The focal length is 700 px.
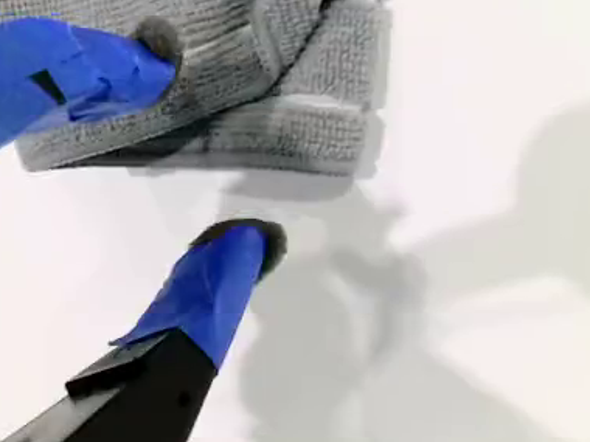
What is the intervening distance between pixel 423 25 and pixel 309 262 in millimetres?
69

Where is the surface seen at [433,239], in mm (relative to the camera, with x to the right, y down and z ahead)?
(36, 5, 180)

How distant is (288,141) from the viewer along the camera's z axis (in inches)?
6.86

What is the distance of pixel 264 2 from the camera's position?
0.524 feet

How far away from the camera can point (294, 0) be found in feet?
0.521

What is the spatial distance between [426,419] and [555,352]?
0.040 meters

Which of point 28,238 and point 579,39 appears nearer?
point 579,39

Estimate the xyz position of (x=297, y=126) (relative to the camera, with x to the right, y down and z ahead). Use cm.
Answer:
(0.1, -2.3, 17.2)

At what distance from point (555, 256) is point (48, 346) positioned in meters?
0.149

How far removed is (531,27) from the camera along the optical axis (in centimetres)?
15.4

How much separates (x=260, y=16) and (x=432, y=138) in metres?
0.051

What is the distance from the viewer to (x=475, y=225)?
175mm

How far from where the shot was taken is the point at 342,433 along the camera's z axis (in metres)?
0.207

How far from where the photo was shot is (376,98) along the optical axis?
17.1cm

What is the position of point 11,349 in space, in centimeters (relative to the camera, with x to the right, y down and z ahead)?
(-8.7, 3.9, 22.2)

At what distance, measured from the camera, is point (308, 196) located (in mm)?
183

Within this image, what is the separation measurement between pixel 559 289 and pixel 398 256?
0.132 feet

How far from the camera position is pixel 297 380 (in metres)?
0.205

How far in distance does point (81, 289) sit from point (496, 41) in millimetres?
136
